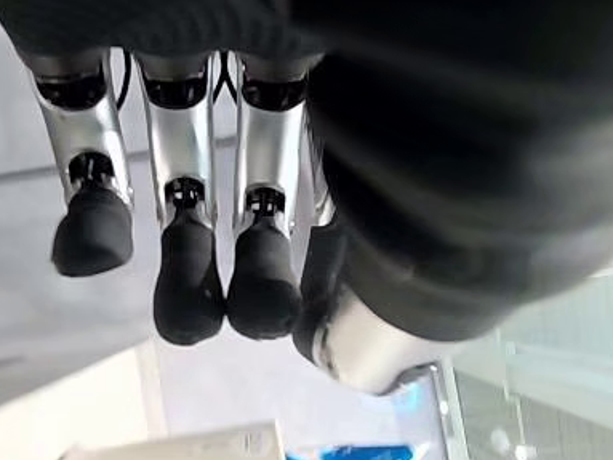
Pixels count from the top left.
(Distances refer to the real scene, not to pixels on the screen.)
spatial distance the point at column 184, row 124 to the point at column 308, row 300: 0.058 m
depth reading for the point at column 437, row 215: 0.067 m
the point at column 92, row 60-to-point at column 245, row 209 depth gap: 0.031 m
estimated depth of the point at column 322, row 342: 0.107 m
camera-to-point at column 184, row 124 distance: 0.133 m
viewer distance to the point at column 308, row 300: 0.119 m
the point at column 71, row 116 camera depth: 0.117 m
Euclidean distance the point at column 92, row 60 to the point at column 71, row 116: 0.019 m
